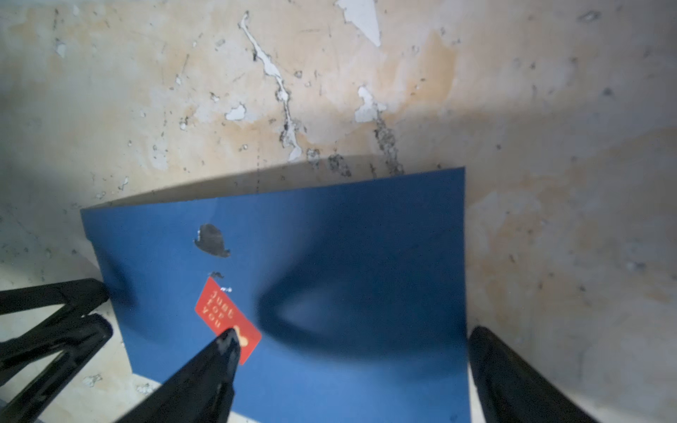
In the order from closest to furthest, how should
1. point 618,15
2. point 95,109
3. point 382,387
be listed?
point 618,15 < point 382,387 < point 95,109

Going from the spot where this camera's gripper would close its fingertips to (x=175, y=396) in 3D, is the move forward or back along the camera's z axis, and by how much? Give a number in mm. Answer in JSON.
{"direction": "back", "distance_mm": 23}

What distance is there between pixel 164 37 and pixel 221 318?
0.417 feet

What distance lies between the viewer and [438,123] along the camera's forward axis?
0.273 feet

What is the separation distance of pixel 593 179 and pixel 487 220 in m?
0.032

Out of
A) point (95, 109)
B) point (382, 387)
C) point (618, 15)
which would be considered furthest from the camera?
point (95, 109)

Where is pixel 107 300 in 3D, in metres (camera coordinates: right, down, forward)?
(-0.152, 0.056, 0.151)

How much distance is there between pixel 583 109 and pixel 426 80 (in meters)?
0.047

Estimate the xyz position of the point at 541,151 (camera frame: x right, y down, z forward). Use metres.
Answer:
(0.063, -0.017, 0.077)

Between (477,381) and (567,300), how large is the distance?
0.136ft

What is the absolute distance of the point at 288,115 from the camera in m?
0.097

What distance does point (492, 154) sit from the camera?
0.080 m

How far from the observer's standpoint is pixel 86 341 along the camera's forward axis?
0.427ft

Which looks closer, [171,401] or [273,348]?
[171,401]

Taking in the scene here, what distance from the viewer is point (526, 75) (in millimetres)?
74

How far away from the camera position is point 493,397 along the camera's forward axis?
0.079 meters

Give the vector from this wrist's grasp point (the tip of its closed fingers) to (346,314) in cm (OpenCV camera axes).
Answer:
(-0.1, -0.8, 0.6)

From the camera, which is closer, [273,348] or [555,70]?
[555,70]

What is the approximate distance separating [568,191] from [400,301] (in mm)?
66

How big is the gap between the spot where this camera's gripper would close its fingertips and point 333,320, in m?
0.011

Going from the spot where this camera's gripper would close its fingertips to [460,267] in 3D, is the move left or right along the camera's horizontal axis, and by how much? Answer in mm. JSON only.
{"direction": "right", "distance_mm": 41}

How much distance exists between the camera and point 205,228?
115 mm

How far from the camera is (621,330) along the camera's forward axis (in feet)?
0.264

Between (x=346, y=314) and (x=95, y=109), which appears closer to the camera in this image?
(x=346, y=314)

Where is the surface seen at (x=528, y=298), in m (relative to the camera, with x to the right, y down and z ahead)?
(0.066, 0.031, 0.086)

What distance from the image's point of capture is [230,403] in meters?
0.098
